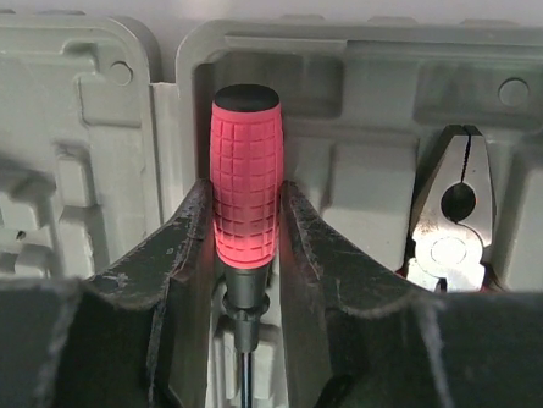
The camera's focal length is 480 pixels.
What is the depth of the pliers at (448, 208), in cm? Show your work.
True size ≈ 2.3 cm
Endpoints: (413, 205), (493, 212)
Size in the image = √((493 − 413)² + (212 − 205)²) = 80 px
Depth = focal length × true size / size in the image = 480 × 2.3 / 80 = 13.8 cm
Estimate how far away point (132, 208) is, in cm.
17.9
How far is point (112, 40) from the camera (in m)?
0.142
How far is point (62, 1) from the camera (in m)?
0.163
